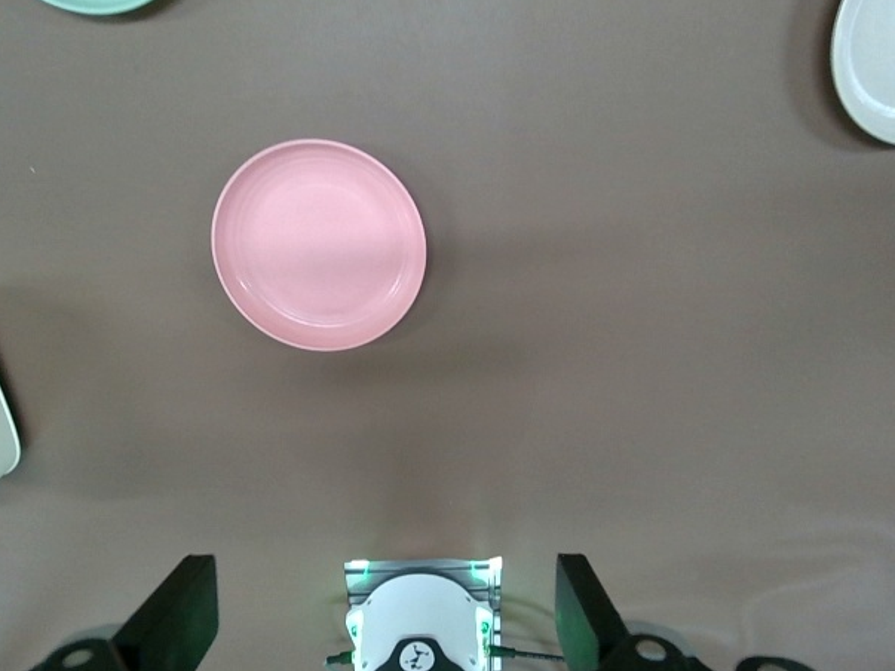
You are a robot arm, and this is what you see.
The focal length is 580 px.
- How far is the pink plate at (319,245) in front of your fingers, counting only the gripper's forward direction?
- Along the gripper's pointing direction, the pink plate at (319,245) lies ahead of the fingertips by 40.2 cm.
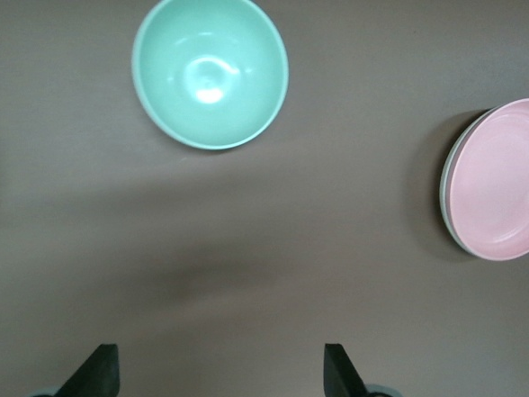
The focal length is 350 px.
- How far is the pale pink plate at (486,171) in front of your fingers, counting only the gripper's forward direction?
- Along the gripper's pointing direction, the pale pink plate at (486,171) lies ahead of the fingertips by 28.2 cm.
